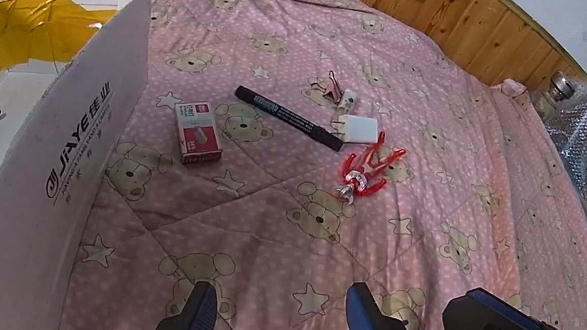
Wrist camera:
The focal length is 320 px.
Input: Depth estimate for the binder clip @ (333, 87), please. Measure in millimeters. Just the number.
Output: 407
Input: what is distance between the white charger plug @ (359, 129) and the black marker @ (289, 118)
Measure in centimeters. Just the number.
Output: 8.0
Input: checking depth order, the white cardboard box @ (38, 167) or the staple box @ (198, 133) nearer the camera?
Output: white cardboard box
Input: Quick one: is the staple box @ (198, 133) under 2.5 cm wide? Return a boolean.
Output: False
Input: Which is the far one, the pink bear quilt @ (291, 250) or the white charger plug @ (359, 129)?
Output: white charger plug
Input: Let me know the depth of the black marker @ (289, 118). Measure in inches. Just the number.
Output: 13.4
